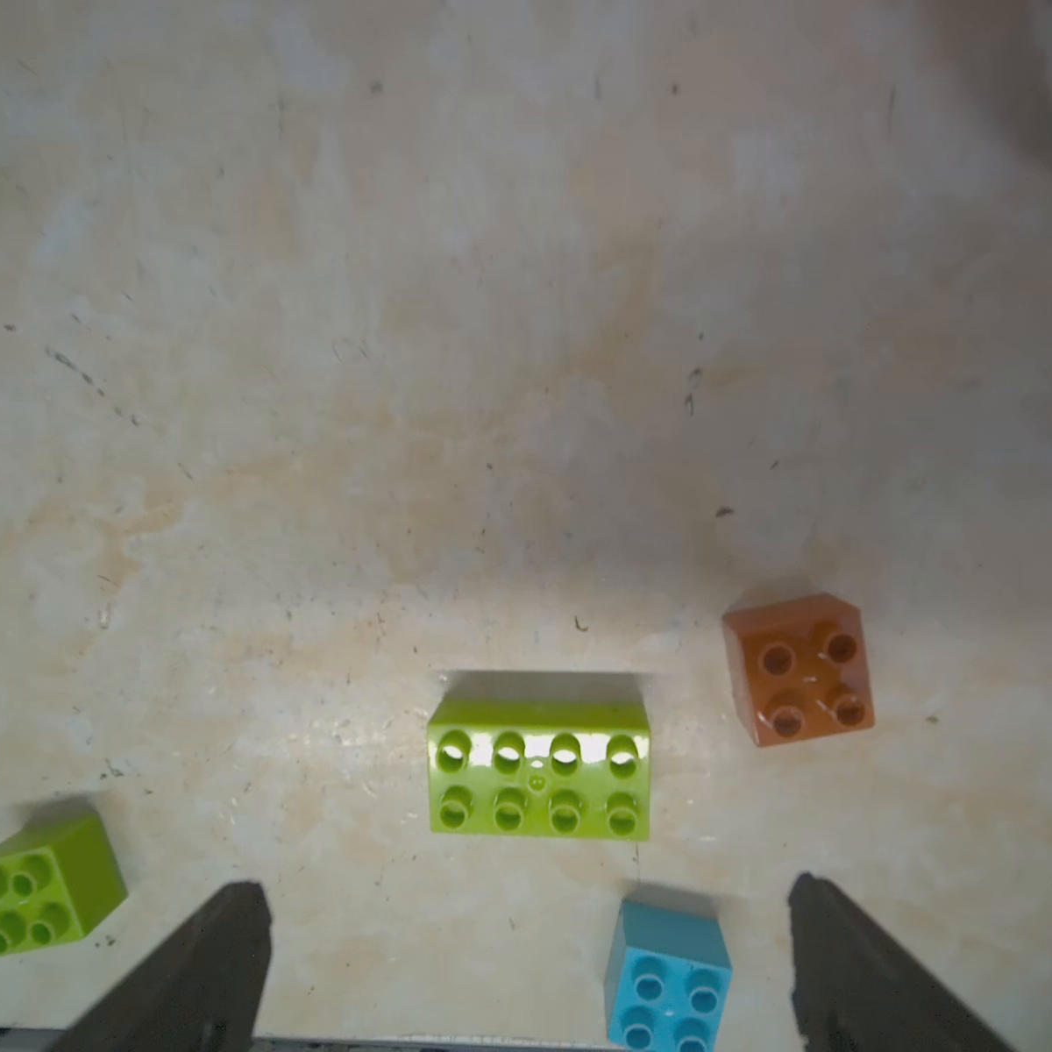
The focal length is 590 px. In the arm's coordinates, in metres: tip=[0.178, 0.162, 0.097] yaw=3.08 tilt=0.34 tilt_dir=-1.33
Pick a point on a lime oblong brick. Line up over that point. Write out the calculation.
Lime oblong brick: at (538, 769)
Spot straight below the gripper: (563, 702)
Offset right in the image ≈ -0.007 m
Offset up in the image ≈ -0.016 m
Image right, in the arm's axes = (cos(yaw), sin(yaw)) = (cos(3.08), sin(3.08)) = (-0.998, 0.062)
Image up, in the arm's axes = (-sin(yaw), cos(yaw)) = (-0.062, -0.998)
Move = offset right × image right + offset up × image up = -0.007 × (-0.998, 0.062) + (-0.016) × (-0.062, -0.998) = (0.008, 0.016) m
Target = tip + move = (0.178, 0.162) + (0.008, 0.016) = (0.186, 0.178) m
Length of the move = √(0.008² + 0.016²) = 0.018 m
Already lined up (within 0.02 m)? 0.018 < 0.02, so yes
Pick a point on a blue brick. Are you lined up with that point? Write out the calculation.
Blue brick: at (667, 970)
Spot straight below the gripper: (563, 702)
Offset right in the image ≈ 0.032 m
Offset up in the image ≈ -0.072 m
Image right, in the arm's axes = (cos(yaw), sin(yaw)) = (cos(3.08), sin(3.08)) = (-0.998, 0.062)
Image up, in the arm's axes = (-sin(yaw), cos(yaw)) = (-0.062, -0.998)
Move = offset right × image right + offset up × image up = 0.032 × (-0.998, 0.062) + (-0.072) × (-0.062, -0.998) = (-0.027, 0.074) m
Target = tip + move = (0.178, 0.162) + (-0.027, 0.074) = (0.151, 0.236) m
Length of the move = √((-0.027)² + 0.074²) = 0.079 m
Lined up (within 0.02 m)? 0.079 ≥ 0.02, so no
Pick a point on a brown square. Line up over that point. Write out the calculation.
Brown square: at (796, 644)
Spot straight below the gripper: (563, 702)
Offset right in the image ≈ 0.062 m
Offset up in the image ≈ 0.021 m
Image right, in the arm's axes = (cos(yaw), sin(yaw)) = (cos(3.08), sin(3.08)) = (-0.998, 0.062)
Image up, in the arm's axes = (-sin(yaw), cos(yaw)) = (-0.062, -0.998)
Move = offset right × image right + offset up × image up = 0.062 × (-0.998, 0.062) + 0.021 × (-0.062, -0.998) = (-0.063, -0.017) m
Target = tip + move = (0.178, 0.162) + (-0.063, -0.017) = (0.115, 0.145) m
Length of the move = √((-0.063)² + (-0.017)²) = 0.065 m
Already lined up (within 0.02 m)? 0.065 ≥ 0.02, so no
